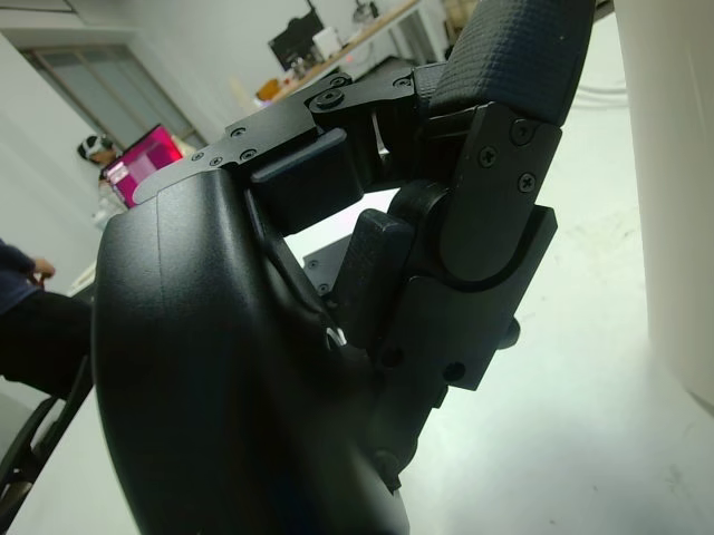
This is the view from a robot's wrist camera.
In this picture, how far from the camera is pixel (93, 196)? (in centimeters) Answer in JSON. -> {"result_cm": 219.6}
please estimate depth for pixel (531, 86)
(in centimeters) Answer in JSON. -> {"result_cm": 6.2}
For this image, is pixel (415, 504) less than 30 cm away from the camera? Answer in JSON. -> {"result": true}
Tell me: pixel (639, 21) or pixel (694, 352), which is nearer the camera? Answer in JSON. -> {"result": "pixel (639, 21)"}
